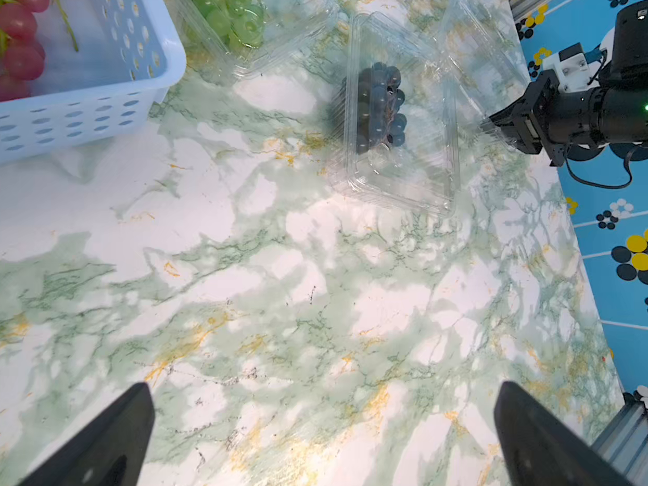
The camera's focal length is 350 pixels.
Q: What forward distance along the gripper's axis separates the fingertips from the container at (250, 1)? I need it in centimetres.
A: Projected onto the approach axis, the distance from the fingertips to the container at (250, 1) comes to 28.8 cm.
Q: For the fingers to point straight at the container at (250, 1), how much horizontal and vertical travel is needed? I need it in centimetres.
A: For a straight-on approach to the container at (250, 1), shift the end effector 5.9 cm to the left and 9.7 cm up.
